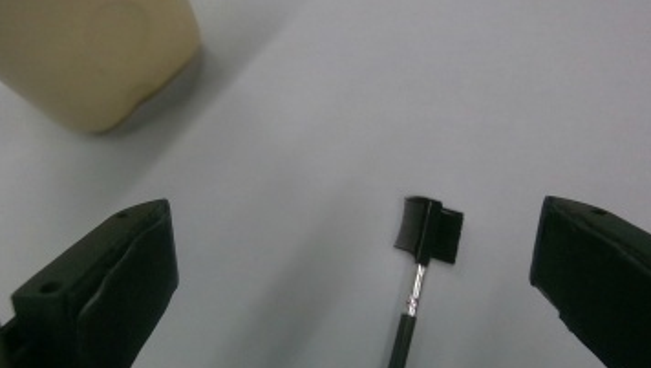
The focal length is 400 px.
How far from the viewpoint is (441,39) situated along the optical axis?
20.7 centimetres

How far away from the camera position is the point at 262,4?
215 millimetres

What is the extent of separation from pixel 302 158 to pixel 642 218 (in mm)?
150

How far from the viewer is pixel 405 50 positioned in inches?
8.05

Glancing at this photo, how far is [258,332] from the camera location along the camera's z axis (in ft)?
0.51

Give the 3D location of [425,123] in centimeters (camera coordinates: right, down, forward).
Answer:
(4.7, -2.8, 18.9)

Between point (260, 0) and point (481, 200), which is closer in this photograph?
point (481, 200)

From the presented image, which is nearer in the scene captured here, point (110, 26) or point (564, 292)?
point (564, 292)

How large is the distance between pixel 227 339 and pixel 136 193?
7.7 centimetres

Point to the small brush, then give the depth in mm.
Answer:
[412,299], 160 mm

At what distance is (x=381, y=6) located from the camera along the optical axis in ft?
0.70

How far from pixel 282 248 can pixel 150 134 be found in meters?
0.09

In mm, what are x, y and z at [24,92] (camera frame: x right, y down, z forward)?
(-118, -36, 151)

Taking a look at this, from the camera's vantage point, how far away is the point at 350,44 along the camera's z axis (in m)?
0.21

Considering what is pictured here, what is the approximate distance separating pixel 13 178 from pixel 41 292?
160 millimetres

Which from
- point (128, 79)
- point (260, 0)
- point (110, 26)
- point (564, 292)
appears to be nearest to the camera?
point (564, 292)

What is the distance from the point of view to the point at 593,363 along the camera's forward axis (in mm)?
152

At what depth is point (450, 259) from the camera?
16.4 cm
